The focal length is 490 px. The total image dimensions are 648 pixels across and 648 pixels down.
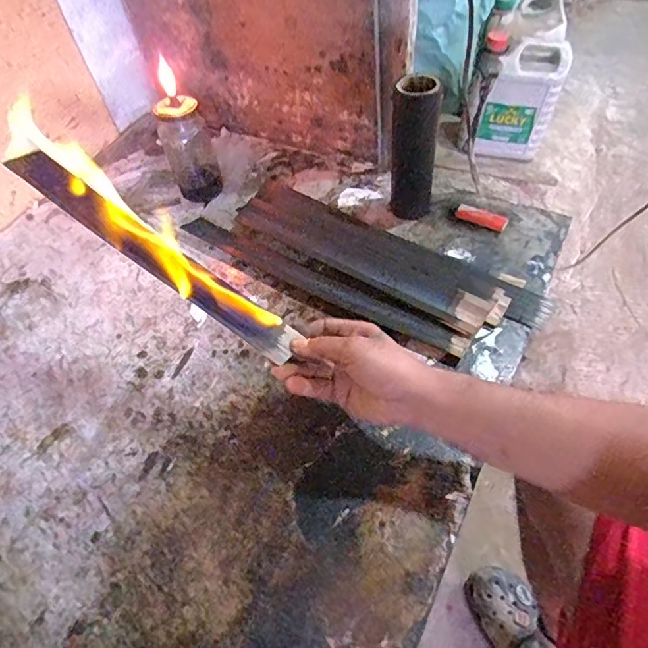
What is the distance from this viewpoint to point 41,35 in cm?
70.7

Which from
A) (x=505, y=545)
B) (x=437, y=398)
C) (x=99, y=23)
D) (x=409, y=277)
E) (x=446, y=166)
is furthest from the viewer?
(x=446, y=166)

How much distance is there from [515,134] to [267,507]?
92.2cm

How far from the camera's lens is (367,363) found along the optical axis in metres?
0.415

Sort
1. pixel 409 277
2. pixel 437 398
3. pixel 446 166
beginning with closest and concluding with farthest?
pixel 437 398
pixel 409 277
pixel 446 166

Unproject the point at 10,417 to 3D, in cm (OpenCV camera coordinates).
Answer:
(-34.9, 10.5, 54.8)

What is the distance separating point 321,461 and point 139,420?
206mm

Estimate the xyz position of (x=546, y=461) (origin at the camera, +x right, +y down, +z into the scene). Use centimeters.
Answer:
(17.6, 10.9, 39.0)

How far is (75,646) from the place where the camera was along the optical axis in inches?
16.00

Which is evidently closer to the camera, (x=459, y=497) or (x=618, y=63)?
(x=459, y=497)

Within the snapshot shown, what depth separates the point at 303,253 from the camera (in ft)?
2.094

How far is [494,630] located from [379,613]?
524mm

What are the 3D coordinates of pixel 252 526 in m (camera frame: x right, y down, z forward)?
(-0.066, 0.186, 0.452)

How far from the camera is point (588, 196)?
114.9 centimetres

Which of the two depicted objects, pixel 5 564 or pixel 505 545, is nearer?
pixel 5 564

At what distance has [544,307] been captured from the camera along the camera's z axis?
56.3 cm

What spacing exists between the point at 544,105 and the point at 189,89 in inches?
26.90

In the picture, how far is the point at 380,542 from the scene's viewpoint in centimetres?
43.3

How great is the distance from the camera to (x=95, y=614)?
1.381 feet

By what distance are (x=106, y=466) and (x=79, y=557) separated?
87 mm

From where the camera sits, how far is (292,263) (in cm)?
63.7

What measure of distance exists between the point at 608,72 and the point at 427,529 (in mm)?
1352
